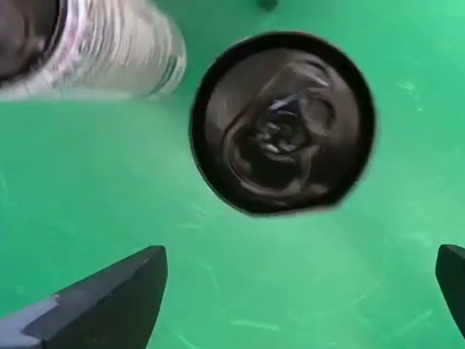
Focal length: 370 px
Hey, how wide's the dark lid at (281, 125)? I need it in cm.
8 centimeters
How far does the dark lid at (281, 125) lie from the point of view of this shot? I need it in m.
0.15 meters
